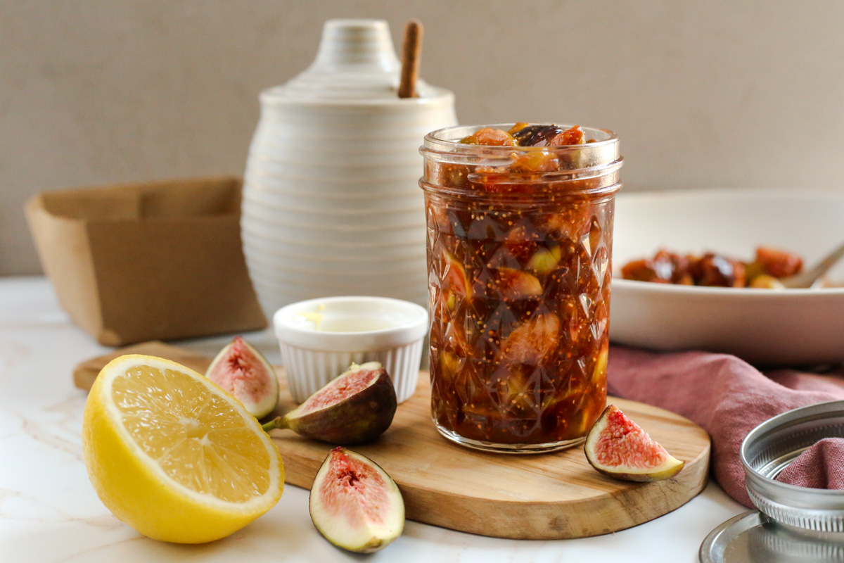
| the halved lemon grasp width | 6 centimetres. |
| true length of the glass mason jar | 13 centimetres. |
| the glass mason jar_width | 7 centimetres. |
